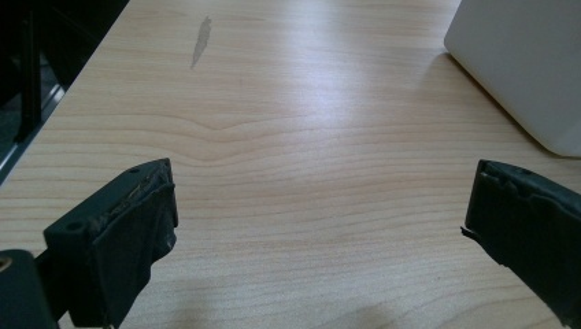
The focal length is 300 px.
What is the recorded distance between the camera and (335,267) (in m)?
0.123

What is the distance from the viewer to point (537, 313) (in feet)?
0.393

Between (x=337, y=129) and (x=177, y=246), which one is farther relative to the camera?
(x=337, y=129)

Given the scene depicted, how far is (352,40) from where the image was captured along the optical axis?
27.9 cm

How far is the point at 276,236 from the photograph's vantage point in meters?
0.130

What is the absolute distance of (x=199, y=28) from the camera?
26.0 centimetres

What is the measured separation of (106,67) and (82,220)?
18.8 cm

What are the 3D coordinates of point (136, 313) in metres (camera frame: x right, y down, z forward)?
(-0.054, 0.052, 0.103)

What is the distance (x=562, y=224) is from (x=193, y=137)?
155 mm

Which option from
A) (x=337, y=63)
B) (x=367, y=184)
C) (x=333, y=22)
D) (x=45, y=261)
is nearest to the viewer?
(x=45, y=261)

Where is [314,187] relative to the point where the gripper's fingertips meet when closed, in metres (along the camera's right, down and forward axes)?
(0.002, 0.004, 0.038)

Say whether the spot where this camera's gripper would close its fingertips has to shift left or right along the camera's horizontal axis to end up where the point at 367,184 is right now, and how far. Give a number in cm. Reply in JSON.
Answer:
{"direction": "right", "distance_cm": 3.1}

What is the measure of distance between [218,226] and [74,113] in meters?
0.115

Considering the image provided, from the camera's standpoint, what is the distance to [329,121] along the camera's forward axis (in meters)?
0.190

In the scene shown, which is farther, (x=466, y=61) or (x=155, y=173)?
(x=466, y=61)

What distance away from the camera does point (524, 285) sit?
5.00 inches

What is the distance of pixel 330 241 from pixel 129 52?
20.2cm

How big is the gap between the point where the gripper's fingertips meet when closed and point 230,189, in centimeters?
5.0

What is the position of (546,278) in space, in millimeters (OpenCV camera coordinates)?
(59, 27, 69)

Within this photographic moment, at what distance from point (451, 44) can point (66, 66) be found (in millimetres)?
1228

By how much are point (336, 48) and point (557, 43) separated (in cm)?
15.0

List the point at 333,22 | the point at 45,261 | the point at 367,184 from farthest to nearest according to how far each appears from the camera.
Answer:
1. the point at 333,22
2. the point at 367,184
3. the point at 45,261

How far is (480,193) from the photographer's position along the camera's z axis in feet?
0.274

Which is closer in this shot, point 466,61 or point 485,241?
point 485,241

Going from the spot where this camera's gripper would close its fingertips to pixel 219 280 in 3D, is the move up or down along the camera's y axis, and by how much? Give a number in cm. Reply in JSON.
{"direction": "down", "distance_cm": 3.7}

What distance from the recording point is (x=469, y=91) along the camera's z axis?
0.785 feet

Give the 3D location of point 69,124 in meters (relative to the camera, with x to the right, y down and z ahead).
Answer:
(-0.122, -0.022, 0.163)
